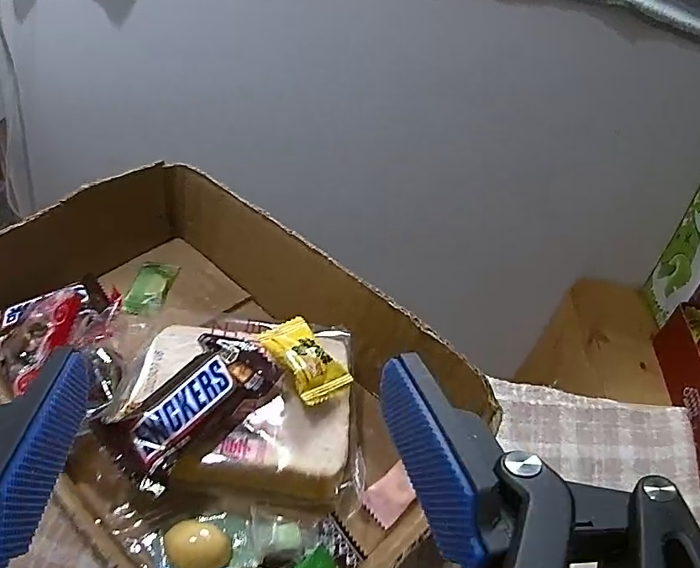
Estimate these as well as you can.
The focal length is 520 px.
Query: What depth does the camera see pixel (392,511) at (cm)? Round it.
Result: Looks like 24 cm.
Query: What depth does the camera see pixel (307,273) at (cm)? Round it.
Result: Looks like 29 cm.
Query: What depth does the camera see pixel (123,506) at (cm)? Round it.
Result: Looks like 21 cm.
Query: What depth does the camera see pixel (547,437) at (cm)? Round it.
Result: Looks like 29 cm.
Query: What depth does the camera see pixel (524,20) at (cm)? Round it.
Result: Looks like 54 cm.
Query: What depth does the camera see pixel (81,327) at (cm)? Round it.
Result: Looks like 21 cm.
